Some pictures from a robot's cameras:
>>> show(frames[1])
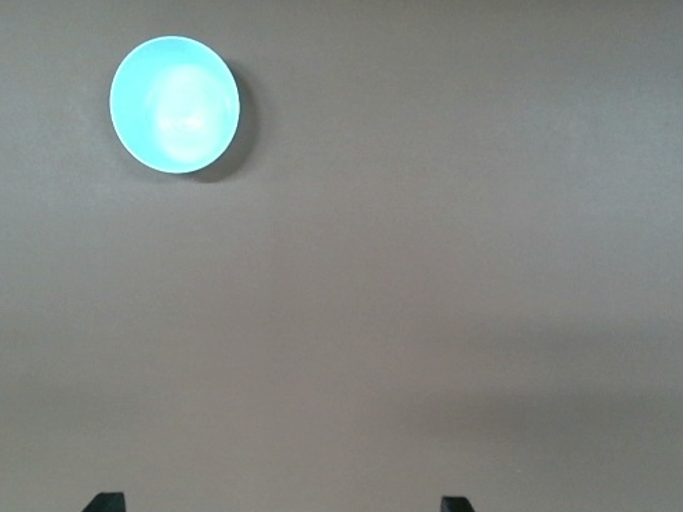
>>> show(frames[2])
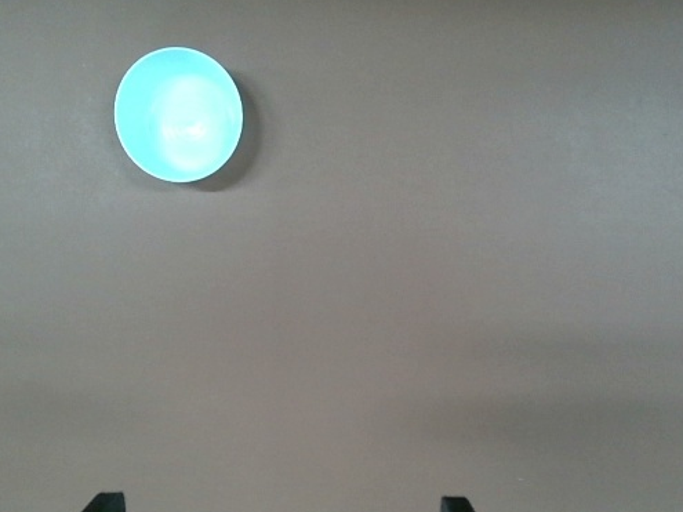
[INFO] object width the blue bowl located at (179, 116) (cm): 12.0
